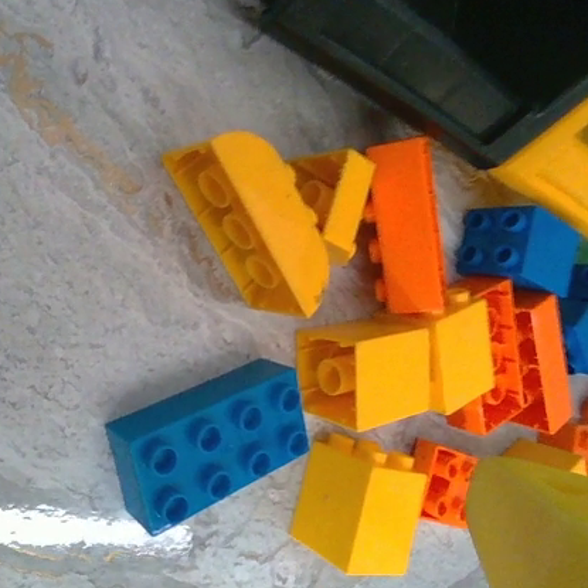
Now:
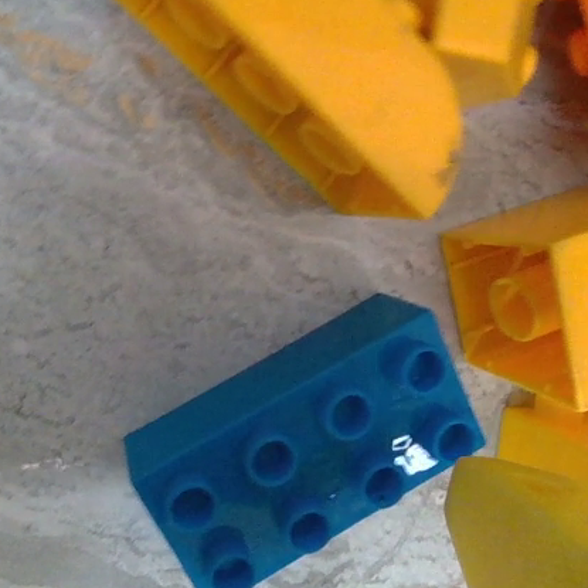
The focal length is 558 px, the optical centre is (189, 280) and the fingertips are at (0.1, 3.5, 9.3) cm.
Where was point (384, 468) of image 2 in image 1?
[263, 453]
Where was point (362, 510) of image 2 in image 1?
[244, 480]
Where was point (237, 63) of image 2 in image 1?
[226, 216]
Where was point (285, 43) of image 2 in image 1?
[264, 218]
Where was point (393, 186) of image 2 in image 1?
[295, 297]
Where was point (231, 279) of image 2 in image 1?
[186, 334]
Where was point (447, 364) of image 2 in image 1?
[299, 399]
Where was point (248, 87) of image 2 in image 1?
[225, 229]
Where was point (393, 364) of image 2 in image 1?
[276, 394]
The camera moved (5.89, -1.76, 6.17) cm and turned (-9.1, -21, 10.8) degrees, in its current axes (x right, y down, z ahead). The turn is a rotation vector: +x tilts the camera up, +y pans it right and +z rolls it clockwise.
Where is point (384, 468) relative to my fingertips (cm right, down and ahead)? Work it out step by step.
Same point in image 1: (263, 453)
Lens distortion: small
With the camera's turn undone = (263, 453) rotated by (9.1, 21, -10.8) degrees = (512, 337)
Parallax in y = 337 - 468 = -131 px
Pixels from centre = 337 - 280 = 57 px
Depth = (focal length · move down - pixels from centre · move ahead) / parallax = (558 · (-1.76) - 57 · 6.17) / (-131) = (-982.08 - 351.69) / (-131) = -1333.77 / (-131) = 10.2 cm
Right of the camera = (x - centre x) · depth / focal length = (384 - 189) · 10.2 / 558 = 3.6 cm
Down from the camera = (y - centre y) · depth / focal length = (468 - 280) · 10.2 / 558 = 3.4 cm
From the fingertips = (right, down, depth) - fingertips = (3.6, 3.4, 10.2) - (0.1, 3.5, 9.3) = (3.5, -0.1, 0.9) cm
Between the fingers? maybe
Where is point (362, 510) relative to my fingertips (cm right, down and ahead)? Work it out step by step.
Same point in image 1: (244, 480)
Lens distortion: small
With the camera's turn undone = (244, 480) rotated by (9.1, 21, -10.8) degrees = (493, 367)
Parallax in y = 367 - 510 = -143 px
Pixels from centre = 367 - 280 = 87 px
Depth = (focal length · move down - pixels from centre · move ahead) / parallax = (558 · (-1.76) - 87 · 6.17) / (-143) = (-982.08 - 536.79) / (-143) = -1518.87 / (-143) = 10.6 cm
Right of the camera = (x - centre x) · depth / focal length = (362 - 189) · 10.6 / 558 = 3.3 cm
Down from the camera = (y - centre y) · depth / focal length = (510 - 280) · 10.6 / 558 = 4.4 cm
From the fingertips = (right, down, depth) - fingertips = (3.3, 4.4, 10.6) - (0.1, 3.5, 9.3) = (3.2, 0.9, 1.3) cm
Between the fingers? maybe
